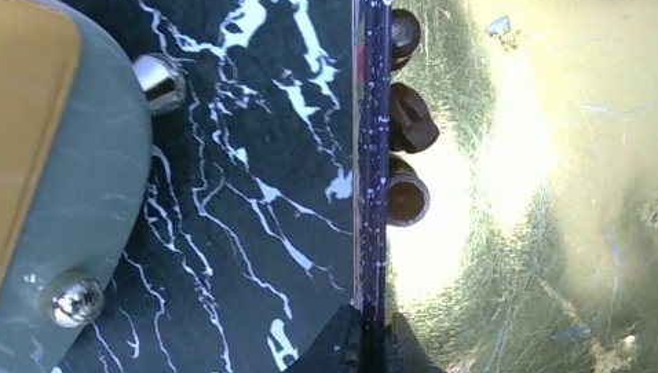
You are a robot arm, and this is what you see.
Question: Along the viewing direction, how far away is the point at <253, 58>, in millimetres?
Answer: 257 millimetres

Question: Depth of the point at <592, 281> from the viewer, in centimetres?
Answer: 20.5 centimetres

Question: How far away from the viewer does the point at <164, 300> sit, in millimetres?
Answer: 297 millimetres

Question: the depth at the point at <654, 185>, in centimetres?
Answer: 19.8 centimetres

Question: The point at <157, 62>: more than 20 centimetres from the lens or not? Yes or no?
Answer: yes

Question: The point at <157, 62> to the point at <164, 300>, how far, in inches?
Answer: 4.5 inches

